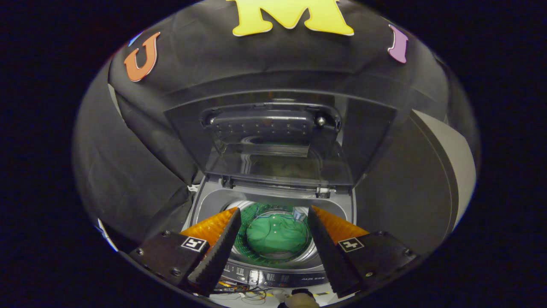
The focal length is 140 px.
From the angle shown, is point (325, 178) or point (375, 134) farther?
point (325, 178)

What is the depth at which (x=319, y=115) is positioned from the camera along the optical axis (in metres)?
0.154

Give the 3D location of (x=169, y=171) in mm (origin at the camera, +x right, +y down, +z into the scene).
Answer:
(-811, 133, 785)

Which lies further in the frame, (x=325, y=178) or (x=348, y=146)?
(x=325, y=178)

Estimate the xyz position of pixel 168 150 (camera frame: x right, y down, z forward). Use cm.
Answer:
(-75.2, -4.0, 72.9)

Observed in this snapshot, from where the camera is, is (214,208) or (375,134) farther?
(214,208)

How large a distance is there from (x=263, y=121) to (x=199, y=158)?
190 millimetres

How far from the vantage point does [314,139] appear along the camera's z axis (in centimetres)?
18.2

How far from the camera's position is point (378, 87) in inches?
14.77

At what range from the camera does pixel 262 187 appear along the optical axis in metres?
0.300

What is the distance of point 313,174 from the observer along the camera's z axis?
0.249 meters

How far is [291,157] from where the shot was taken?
220 millimetres

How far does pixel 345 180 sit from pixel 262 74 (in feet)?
1.444

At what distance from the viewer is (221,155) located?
244 millimetres

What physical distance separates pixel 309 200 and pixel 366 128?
19.8cm

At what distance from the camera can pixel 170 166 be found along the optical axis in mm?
791

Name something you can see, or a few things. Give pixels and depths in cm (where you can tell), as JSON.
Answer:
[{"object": "washing machine lid", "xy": [277, 137], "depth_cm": 18.4}, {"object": "grey panel", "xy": [444, 171]}, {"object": "round steel drum", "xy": [243, 252]}, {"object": "control panel", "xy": [273, 278]}, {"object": "top-loading washing machine", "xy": [205, 201], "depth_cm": 29.2}]

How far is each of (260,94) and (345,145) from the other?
13.9 cm
